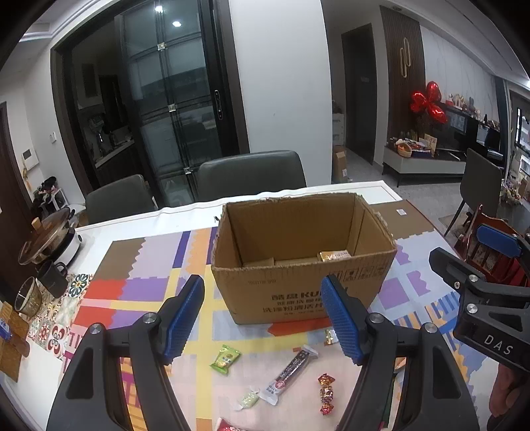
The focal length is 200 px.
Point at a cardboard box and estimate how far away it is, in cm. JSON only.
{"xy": [284, 229], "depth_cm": 37.2}
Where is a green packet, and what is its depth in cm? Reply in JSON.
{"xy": [227, 355], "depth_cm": 26.9}
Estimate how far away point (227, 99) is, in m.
1.18
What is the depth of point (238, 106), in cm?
114.3
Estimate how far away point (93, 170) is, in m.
1.38
